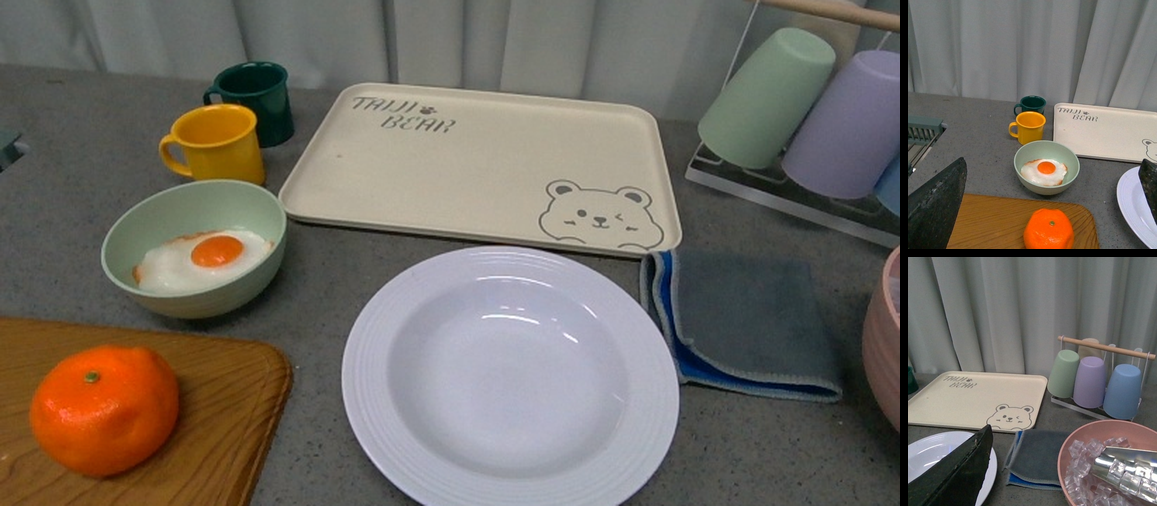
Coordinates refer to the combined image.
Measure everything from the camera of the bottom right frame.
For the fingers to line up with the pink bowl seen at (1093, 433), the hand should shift 0.060 meters right.
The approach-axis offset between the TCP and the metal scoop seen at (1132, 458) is 0.143 meters.
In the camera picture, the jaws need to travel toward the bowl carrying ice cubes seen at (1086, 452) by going down.
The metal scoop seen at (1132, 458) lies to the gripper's right.
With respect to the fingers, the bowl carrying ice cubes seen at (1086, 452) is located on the right.
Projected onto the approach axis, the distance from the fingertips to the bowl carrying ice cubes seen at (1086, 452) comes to 0.167 meters.
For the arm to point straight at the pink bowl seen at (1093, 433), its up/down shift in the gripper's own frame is 0.199 meters down.
